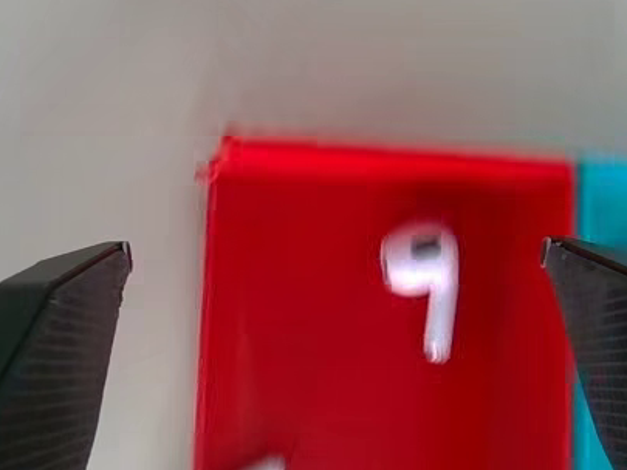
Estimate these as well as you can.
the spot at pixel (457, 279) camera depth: 166 mm
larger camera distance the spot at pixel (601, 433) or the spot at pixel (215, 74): the spot at pixel (215, 74)
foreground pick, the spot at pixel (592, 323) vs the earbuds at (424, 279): the spot at pixel (592, 323)
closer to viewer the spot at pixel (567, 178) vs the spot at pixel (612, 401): the spot at pixel (612, 401)
